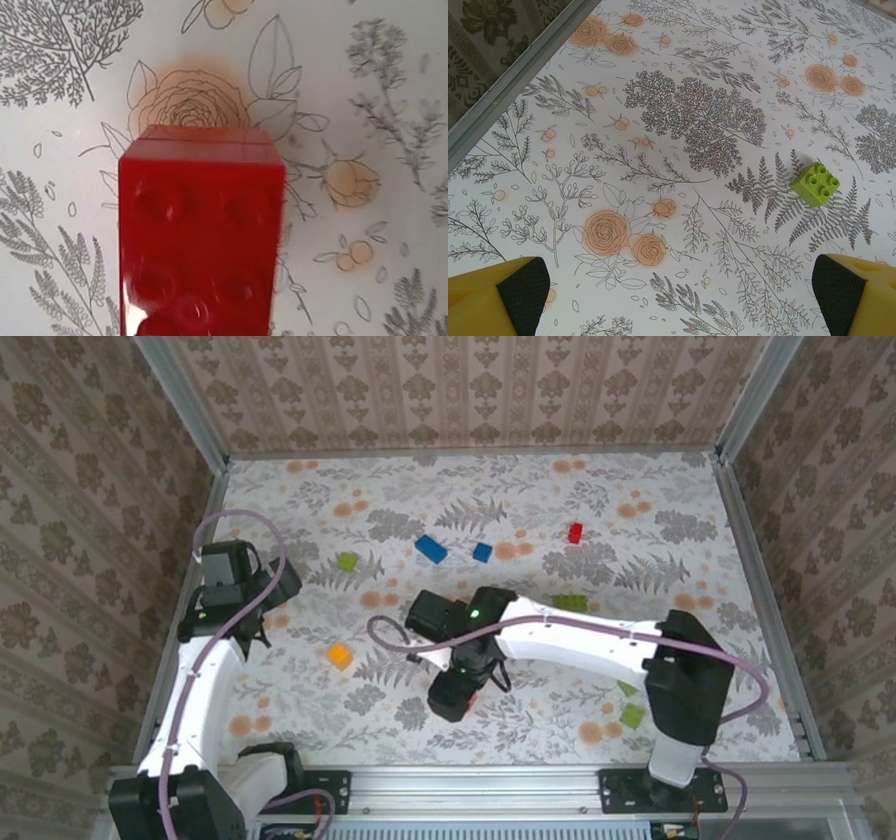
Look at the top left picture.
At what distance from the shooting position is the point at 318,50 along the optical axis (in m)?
0.159

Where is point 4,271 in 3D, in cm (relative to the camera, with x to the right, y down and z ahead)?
(-8.7, 4.1, 17.9)

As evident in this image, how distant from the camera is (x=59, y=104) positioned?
16.3 cm

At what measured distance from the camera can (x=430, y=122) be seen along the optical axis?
166mm

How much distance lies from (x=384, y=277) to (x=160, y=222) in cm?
11.6

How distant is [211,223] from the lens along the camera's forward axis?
0.091 meters

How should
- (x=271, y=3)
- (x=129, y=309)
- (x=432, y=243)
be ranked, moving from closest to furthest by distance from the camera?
1. (x=129, y=309)
2. (x=271, y=3)
3. (x=432, y=243)

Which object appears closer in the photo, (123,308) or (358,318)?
(123,308)

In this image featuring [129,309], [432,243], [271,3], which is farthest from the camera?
[432,243]

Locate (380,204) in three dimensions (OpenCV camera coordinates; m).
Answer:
(0.053, 0.013, 0.173)

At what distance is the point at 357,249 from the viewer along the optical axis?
0.177 metres

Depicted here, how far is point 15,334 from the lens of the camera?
186 mm

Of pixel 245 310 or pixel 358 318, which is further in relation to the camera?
pixel 358 318

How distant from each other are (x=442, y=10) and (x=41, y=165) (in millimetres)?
141

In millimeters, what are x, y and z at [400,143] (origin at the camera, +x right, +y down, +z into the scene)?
(58, -8, 167)

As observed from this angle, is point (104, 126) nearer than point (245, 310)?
No

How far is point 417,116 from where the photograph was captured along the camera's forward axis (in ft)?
0.542

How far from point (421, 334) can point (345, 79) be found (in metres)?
0.100

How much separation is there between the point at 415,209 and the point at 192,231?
0.108 metres

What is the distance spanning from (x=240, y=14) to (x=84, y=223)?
0.091 m

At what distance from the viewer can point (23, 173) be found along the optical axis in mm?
169

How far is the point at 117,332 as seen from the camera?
186 mm

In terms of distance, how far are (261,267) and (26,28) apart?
0.117 m
